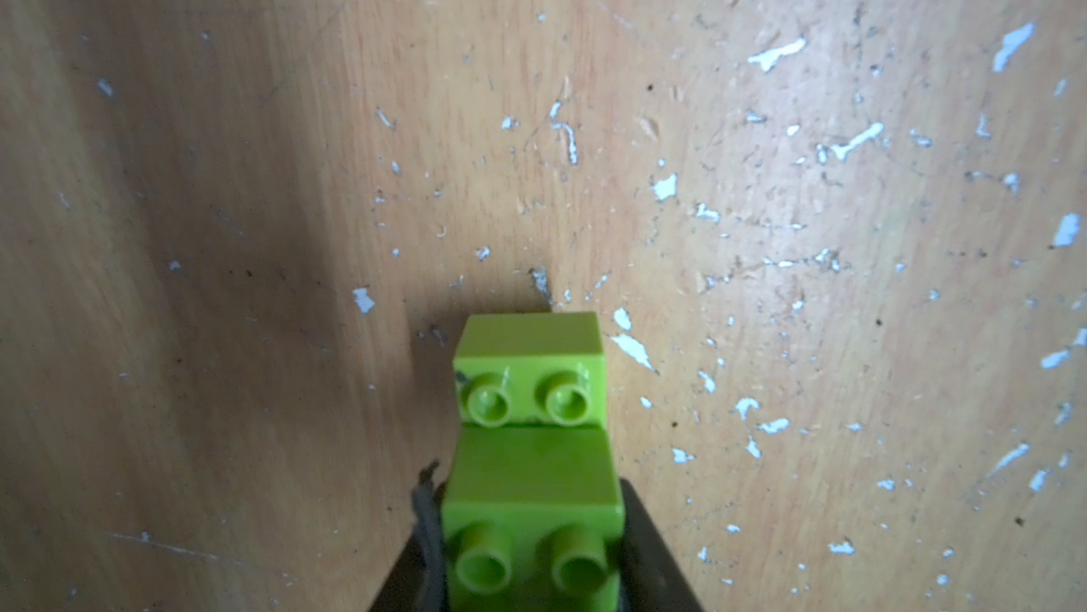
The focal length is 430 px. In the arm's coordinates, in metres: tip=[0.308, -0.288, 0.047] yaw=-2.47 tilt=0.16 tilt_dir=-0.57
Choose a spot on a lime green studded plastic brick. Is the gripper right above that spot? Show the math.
Lime green studded plastic brick: at (534, 514)
Where the gripper would land: (526, 501)
Offset right in the image: about 0.003 m
Offset up in the image: about 0.020 m, ignoring height (the point only appears below the landing spot because of the viewpoint)
Image right, in the arm's axes = (cos(yaw), sin(yaw)) = (cos(-2.47), sin(-2.47)) = (-0.783, -0.622)
Image up, in the arm's axes = (-sin(yaw), cos(yaw)) = (0.622, -0.783)
Move = offset right * image right + offset up * image up = 0.003 * (-0.783, -0.622) + 0.020 * (0.622, -0.783) = (0.010, -0.018) m
Goal = tip + move = (0.308, -0.288) + (0.010, -0.018) = (0.318, -0.306) m
Length of the move = sqrt(0.010^2 + (-0.018)^2) = 0.021 m
Lined up (within 0.02 m)? 0.021 >= 0.02, so no
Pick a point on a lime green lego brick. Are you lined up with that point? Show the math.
Lime green lego brick: at (530, 359)
Where the gripper would land: (526, 501)
Offset right in the image: about 0.002 m
Offset up in the image: about 0.034 m
Image right, in the arm's axes = (cos(yaw), sin(yaw)) = (cos(-2.47), sin(-2.47)) = (-0.783, -0.622)
Image up, in the arm's axes = (-sin(yaw), cos(yaw)) = (0.622, -0.783)
Move = offset right * image right + offset up * image up = 0.002 * (-0.783, -0.622) + 0.034 * (0.622, -0.783) = (0.020, -0.028) m
Goal = tip + move = (0.308, -0.288) + (0.020, -0.028) = (0.328, -0.316) m
Length of the move = sqrt(0.020^2 + (-0.028)^2) = 0.034 m
Lined up (within 0.02 m)? 0.034 >= 0.02, so no
